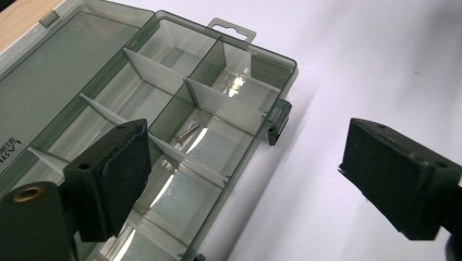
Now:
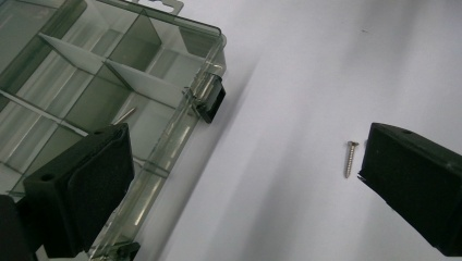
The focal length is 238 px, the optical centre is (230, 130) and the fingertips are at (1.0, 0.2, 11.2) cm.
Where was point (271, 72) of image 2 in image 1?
[329, 103]
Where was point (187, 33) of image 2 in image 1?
[259, 60]
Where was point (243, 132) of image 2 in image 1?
[303, 156]
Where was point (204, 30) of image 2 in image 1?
[278, 61]
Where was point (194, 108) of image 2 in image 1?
[266, 130]
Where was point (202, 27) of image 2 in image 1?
[277, 58]
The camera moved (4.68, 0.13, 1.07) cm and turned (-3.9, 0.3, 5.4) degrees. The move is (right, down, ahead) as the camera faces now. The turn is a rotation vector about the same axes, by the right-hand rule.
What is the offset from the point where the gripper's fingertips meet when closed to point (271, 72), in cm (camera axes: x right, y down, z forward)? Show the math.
Match in image 1: (329, 103)
Lens distortion: small
With the camera's turn undone = (329, 103) rotated by (3.9, -0.3, -5.4) degrees = (325, 77)
Shift in x = 325 - 271 = 54 px
Pixels from centre = 325 - 230 = 95 px
Depth = (focal length · move right - pixels from centre · move ahead) / shift = (238 · 4.68 - 95 · 1.07) / 54 = (1113.84 - 101.65) / 54 = 1012.19 / 54 = 18.7 cm
Right of the camera = (x - centre x) · depth / focal length = (271 - 230) · 18.7 / 238 = 3.2 cm
Down from the camera = (y - centre y) · depth / focal length = (72 - 130) · 18.7 / 238 = -4.6 cm
Offset = (right, down, depth) - fingertips = (3.2, -4.6, 18.7) - (1.0, 0.2, 11.2) = (2.2, -4.8, 7.5) cm
Would the fingertips close on that exact spot? no
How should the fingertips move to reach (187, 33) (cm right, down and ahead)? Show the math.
Match in image 1: (259, 60)
Lens distortion: small
With the camera's turn undone = (259, 60) rotated by (3.9, -0.3, -5.4) degrees = (251, 40)
Shift in x = 251 - 187 = 64 px
Pixels from centre = 251 - 230 = 21 px
Depth = (focal length · move right - pixels from centre · move ahead) / shift = (238 · 4.68 - 21 · 1.07) / 64 = (1113.84 - 22.47) / 64 = 1091.37 / 64 = 17.1 cm
Right of the camera = (x - centre x) · depth / focal length = (187 - 230) · 17.1 / 238 = -3.1 cm
Down from the camera = (y - centre y) · depth / focal length = (33 - 130) · 17.1 / 238 = -7.0 cm
Offset = (right, down, depth) - fingertips = (-3.1, -7.0, 17.1) - (1.0, 0.2, 11.2) = (-4.1, -7.2, 5.9) cm
Would the fingertips close on that exact spot? no
